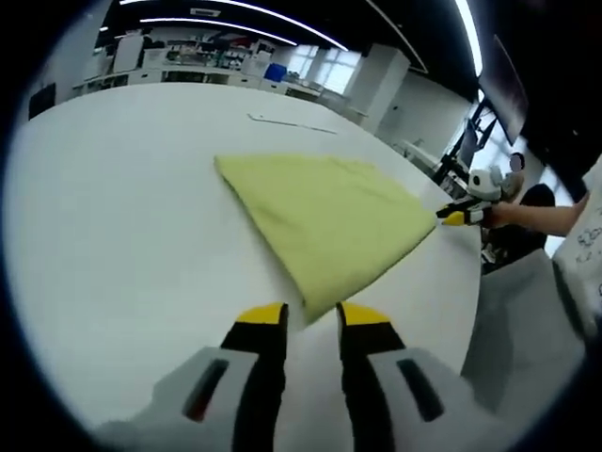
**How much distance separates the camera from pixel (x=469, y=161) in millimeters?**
Roughly 842 millimetres

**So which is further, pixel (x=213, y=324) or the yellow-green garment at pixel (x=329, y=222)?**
The yellow-green garment at pixel (x=329, y=222)

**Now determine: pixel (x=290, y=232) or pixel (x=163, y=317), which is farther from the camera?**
Pixel (x=290, y=232)

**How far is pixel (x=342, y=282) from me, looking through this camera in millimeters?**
Roughly 165 millimetres

